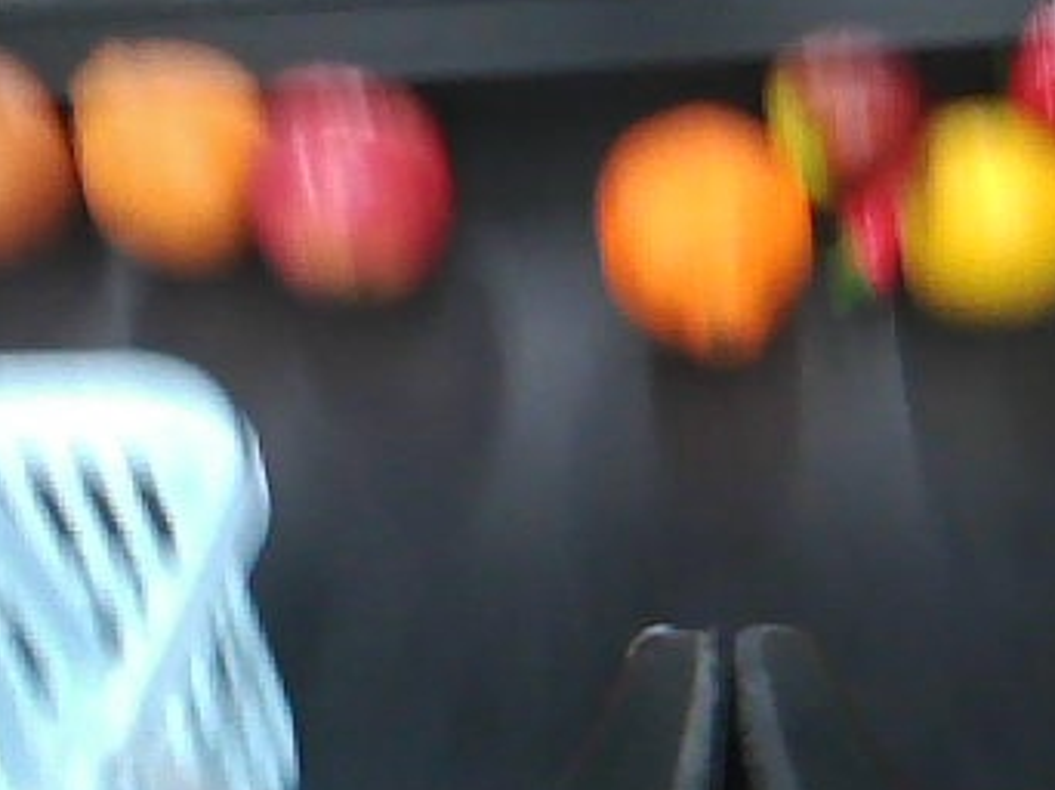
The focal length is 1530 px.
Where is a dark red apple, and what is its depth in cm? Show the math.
Location: (353, 177)
Opposite edges: (254, 183), (451, 183)
Size in the image = 451 - 254 = 197 px
True size ≈ 8.8 cm
Depth = focal length × true size / size in the image = 1530 × 8.8 / 197 = 68.3 cm
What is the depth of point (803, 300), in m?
0.71
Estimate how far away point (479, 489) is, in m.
0.63
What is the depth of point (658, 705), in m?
0.10
